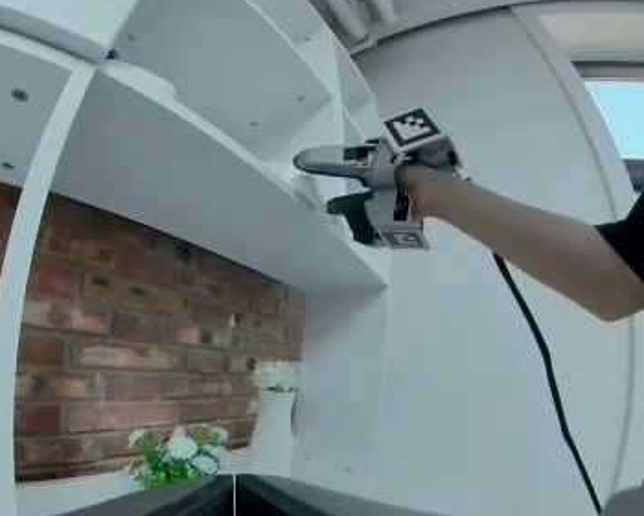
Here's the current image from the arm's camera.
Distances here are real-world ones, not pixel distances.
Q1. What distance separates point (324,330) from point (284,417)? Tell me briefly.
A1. About 31.3 cm.

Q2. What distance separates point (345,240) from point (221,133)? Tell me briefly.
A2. About 27.9 cm.

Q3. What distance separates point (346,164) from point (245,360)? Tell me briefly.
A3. About 53.5 cm.

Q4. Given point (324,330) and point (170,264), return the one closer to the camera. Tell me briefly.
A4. Going with point (170,264).

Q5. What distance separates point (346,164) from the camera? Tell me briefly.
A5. Somewhere near 35.8 cm.

